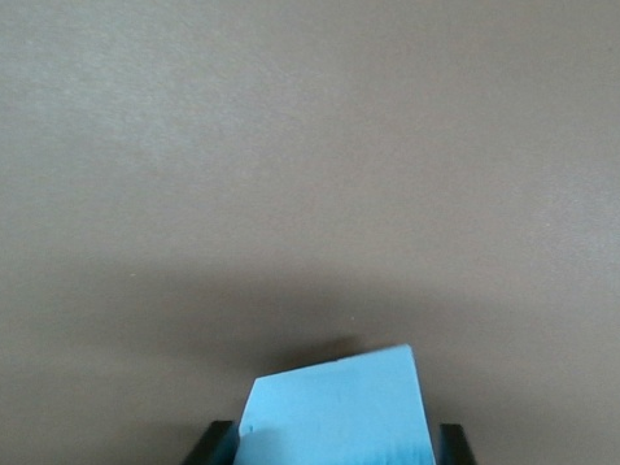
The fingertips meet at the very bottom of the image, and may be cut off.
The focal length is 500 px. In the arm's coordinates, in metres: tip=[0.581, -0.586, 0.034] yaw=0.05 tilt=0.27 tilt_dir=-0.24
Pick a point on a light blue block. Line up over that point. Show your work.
Light blue block: pixel (333, 452)
Going straight down, the gripper lands at: (336, 445)
Offset right in the image ≈ -0.004 m
Offset up in the image ≈ 0.010 m
Image right, in the arm's axes = (cos(yaw), sin(yaw)) = (cos(0.05), sin(0.05)) = (0.999, 0.050)
Image up, in the arm's axes = (-sin(yaw), cos(yaw)) = (-0.050, 0.999)
Move = offset right × image right + offset up × image up = -0.004 × (0.999, 0.050) + 0.010 × (-0.050, 0.999) = (-0.004, 0.010) m
Target = tip + move = (0.581, -0.586) + (-0.004, 0.010) = (0.577, -0.576) m
Length of the move = √((-0.004)² + 0.010²) = 0.011 m
Already lined up (within 0.02 m)? 0.011 < 0.02, so yes
